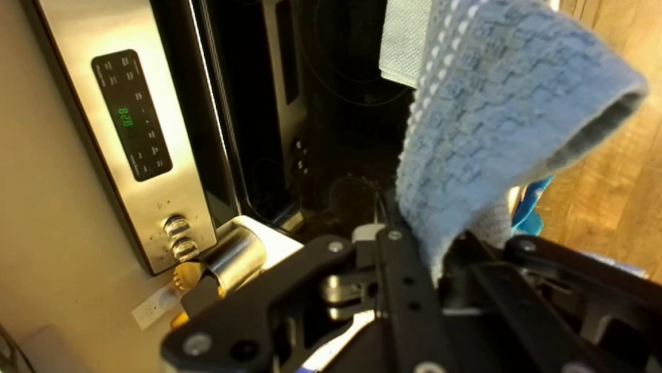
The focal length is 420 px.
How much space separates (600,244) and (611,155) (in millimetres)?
358

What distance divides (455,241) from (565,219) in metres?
1.662

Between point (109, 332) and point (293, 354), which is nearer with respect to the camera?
point (293, 354)

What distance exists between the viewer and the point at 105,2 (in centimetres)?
64.4

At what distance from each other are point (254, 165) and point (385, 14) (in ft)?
1.845

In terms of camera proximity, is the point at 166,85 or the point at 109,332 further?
the point at 109,332

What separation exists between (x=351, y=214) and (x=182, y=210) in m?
0.360

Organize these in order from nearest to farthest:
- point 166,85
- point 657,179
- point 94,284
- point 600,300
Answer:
point 600,300, point 166,85, point 94,284, point 657,179

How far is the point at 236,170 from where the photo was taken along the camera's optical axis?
1.010 m

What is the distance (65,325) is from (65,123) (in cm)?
43.0

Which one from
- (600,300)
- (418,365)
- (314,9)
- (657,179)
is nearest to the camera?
(418,365)

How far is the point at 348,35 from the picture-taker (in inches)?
24.70

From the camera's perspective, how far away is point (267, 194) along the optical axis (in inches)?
43.42

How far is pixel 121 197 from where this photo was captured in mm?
795

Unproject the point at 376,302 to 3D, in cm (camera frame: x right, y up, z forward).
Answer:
(1.3, -3.4, 12.5)

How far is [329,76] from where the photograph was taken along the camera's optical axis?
69.4cm

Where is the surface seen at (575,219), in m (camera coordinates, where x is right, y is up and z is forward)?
(0.885, -0.119, 1.536)

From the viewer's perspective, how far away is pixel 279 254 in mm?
1118

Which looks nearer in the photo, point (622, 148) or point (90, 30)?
point (90, 30)

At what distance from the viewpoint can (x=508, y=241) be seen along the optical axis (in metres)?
0.124

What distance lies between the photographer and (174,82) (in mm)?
765

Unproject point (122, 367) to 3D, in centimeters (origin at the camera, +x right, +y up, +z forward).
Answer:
(-50.8, -44.0, 102.8)

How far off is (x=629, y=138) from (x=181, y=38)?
131.2cm
